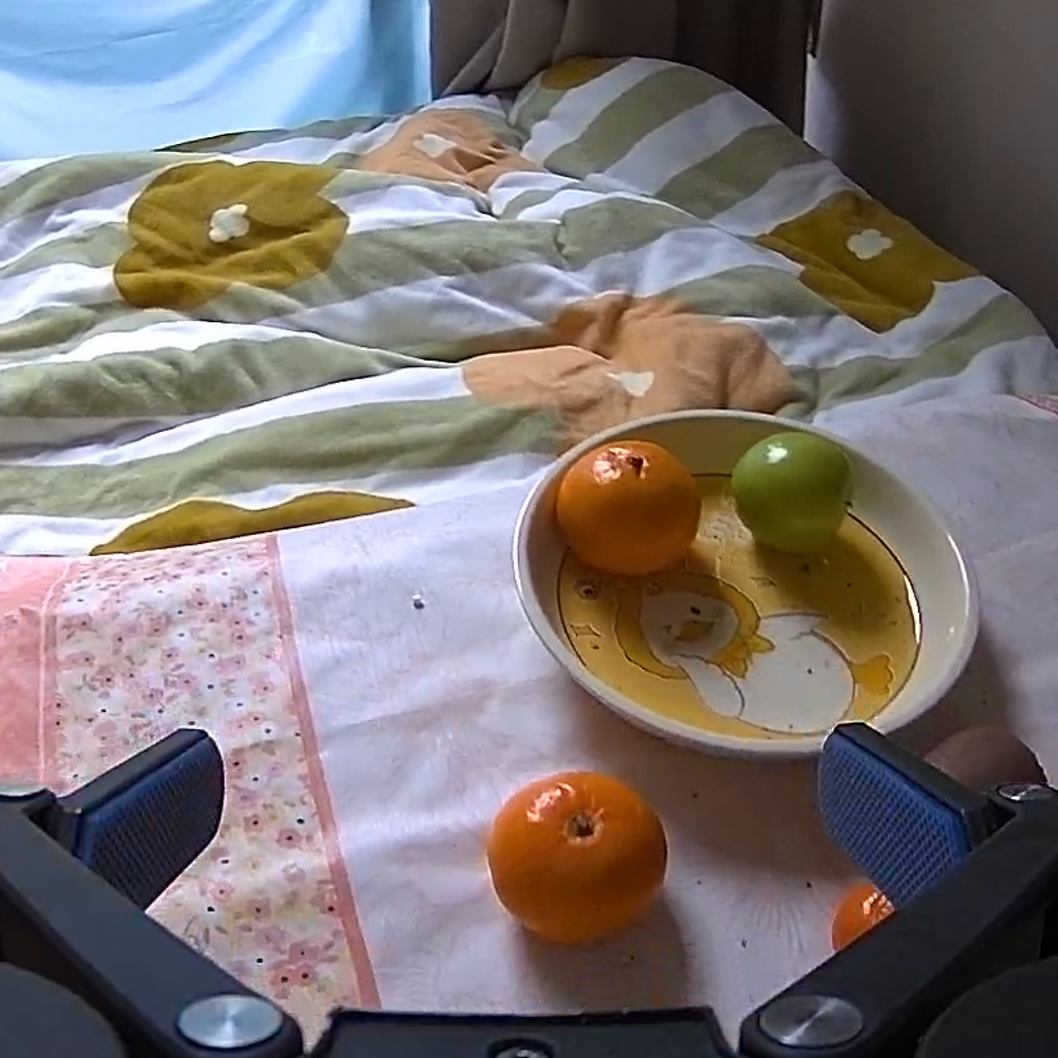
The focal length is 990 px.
Query: If the large orange seen at (576, 853) slides right in the image, does the sideways gap between it and the green apple get smaller?
Result: yes
Query: To push the large orange seen at (576, 853) toward the green apple, which side of the large orange seen at (576, 853) does my hand go on, right or left, from the camera's view?
Result: left
